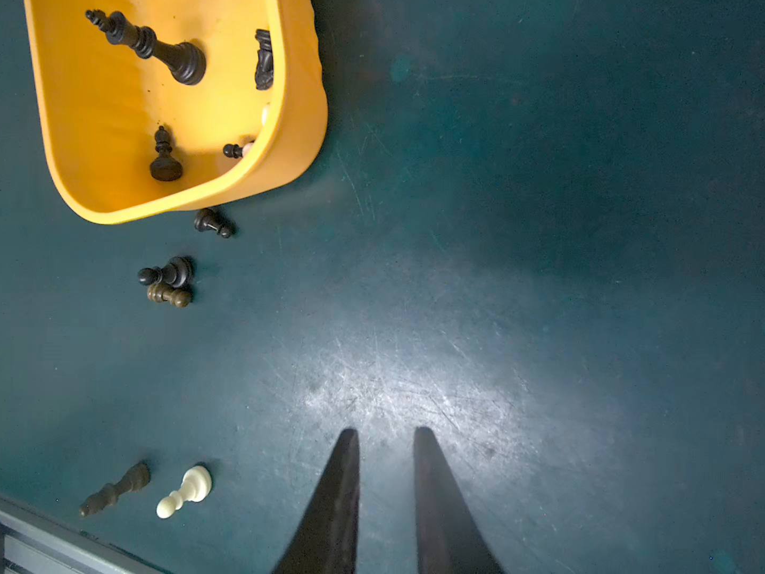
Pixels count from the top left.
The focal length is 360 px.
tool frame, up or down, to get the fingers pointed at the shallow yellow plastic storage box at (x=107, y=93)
up
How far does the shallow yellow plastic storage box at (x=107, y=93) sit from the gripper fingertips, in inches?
10.8 in
